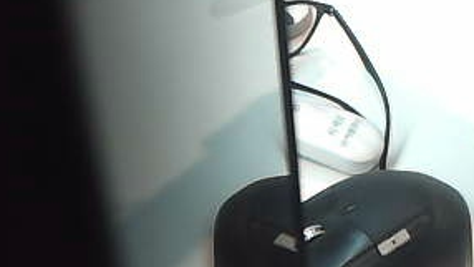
Q: Is a finger opening of 1.6in too small for the white remote-like gadget? Write 1 for yes and 0 for no.
A: 1
Q: Say right or left: which way should the white remote-like gadget move to be centred horizontally in this photo?
A: Left.
